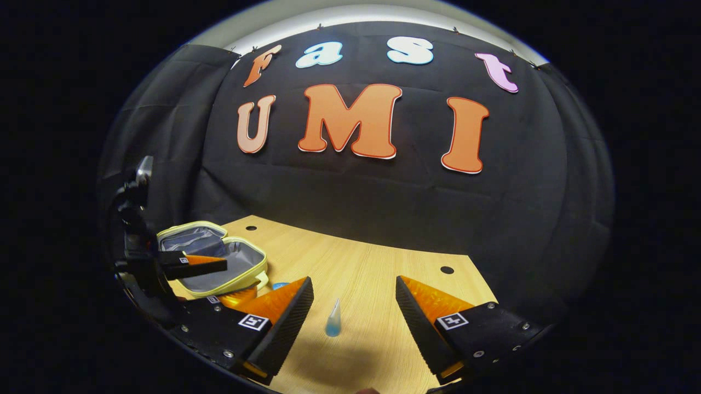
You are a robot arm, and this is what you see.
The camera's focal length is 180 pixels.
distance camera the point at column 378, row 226 67.7cm.
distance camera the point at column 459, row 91 41.6cm.
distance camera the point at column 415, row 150 53.4cm.
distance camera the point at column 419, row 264 58.4cm.
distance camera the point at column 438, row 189 55.8cm.
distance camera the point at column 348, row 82 51.8cm.
